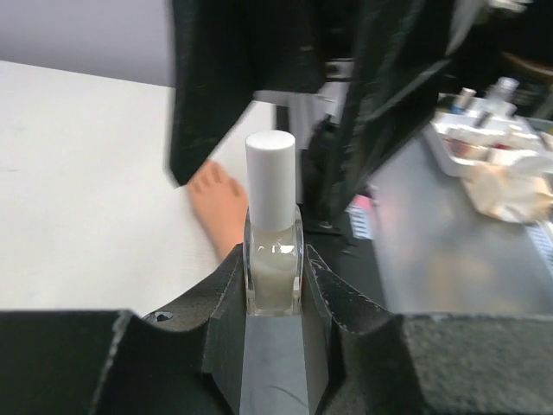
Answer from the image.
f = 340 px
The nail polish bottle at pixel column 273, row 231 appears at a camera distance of 0.118 metres.
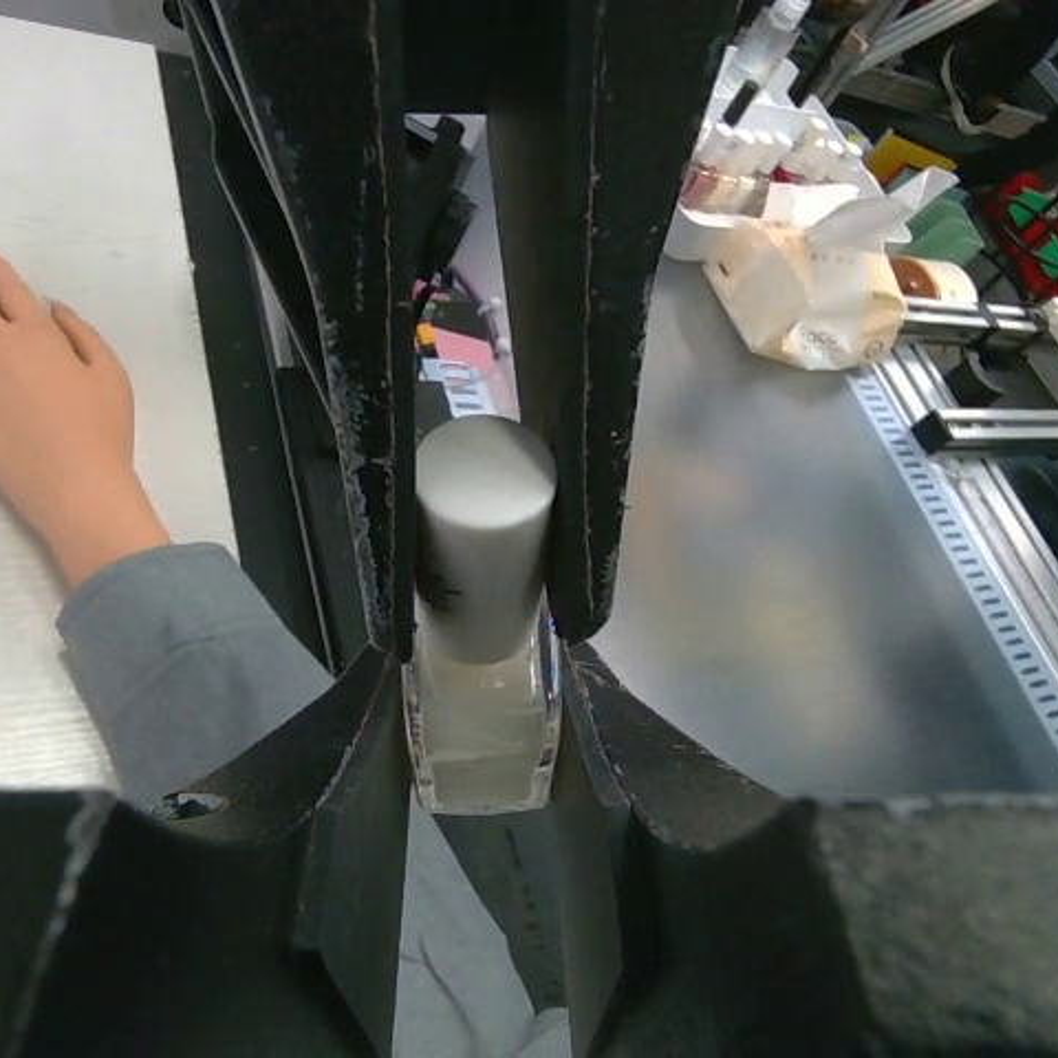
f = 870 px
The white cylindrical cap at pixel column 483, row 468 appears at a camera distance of 0.097 metres.
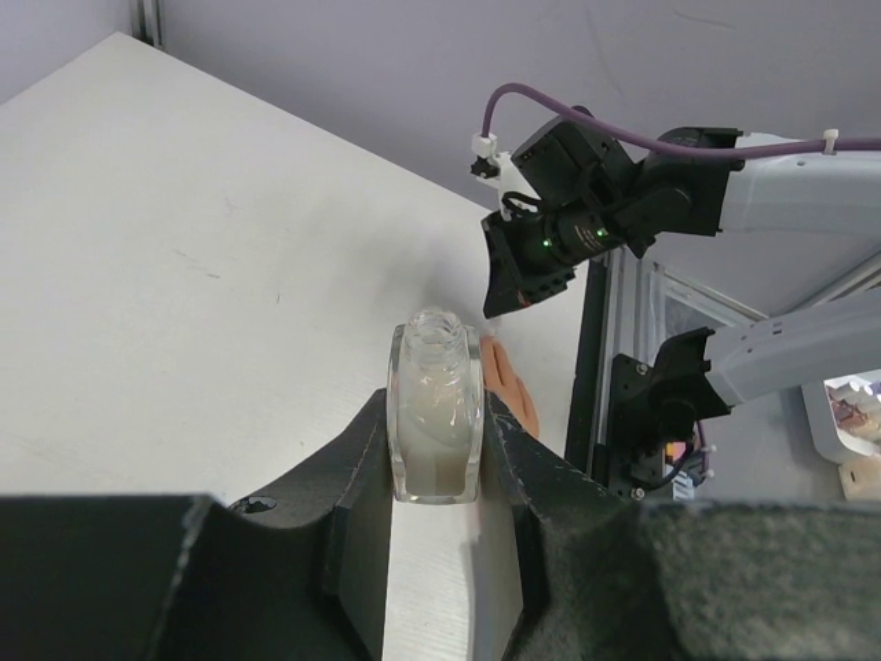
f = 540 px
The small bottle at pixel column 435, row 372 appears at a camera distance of 0.117 metres.
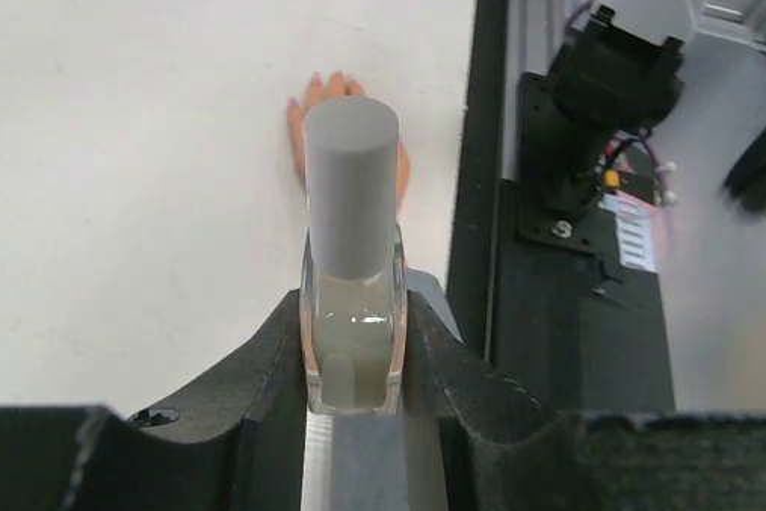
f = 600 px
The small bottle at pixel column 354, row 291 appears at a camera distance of 0.113 metres.
